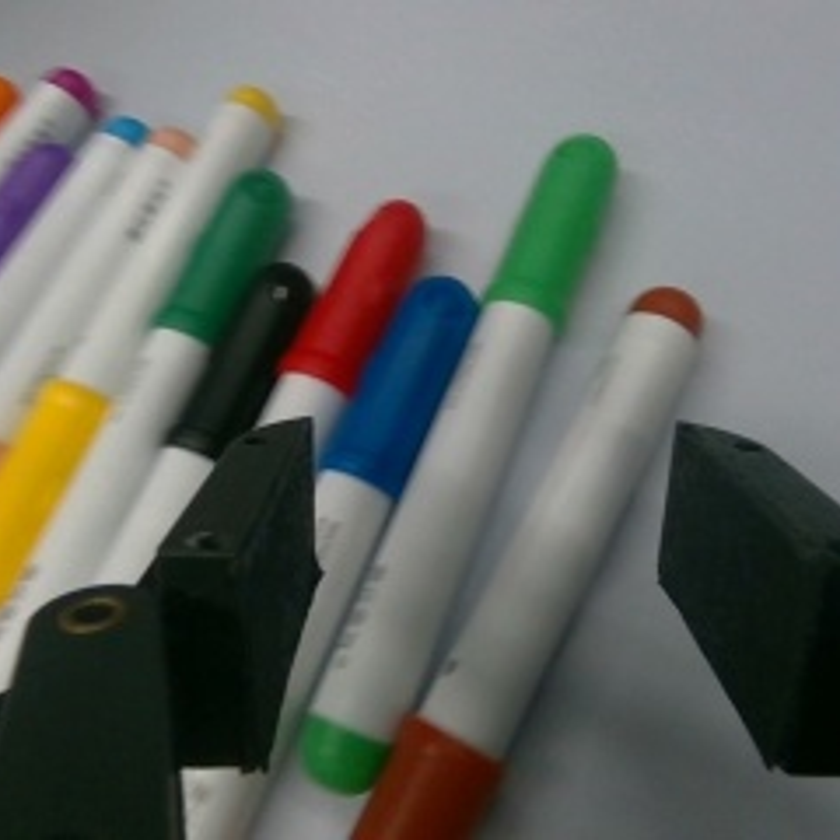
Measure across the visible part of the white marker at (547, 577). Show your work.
Real size ~ 1.5 cm
Edge pixels: (504, 556), (583, 594)
Size in the image = sqrt((583 - 504)**2 + (594 - 556)**2) = 88 px
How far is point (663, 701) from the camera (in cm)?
12.8
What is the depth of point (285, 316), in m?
0.161
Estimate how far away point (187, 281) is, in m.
0.169
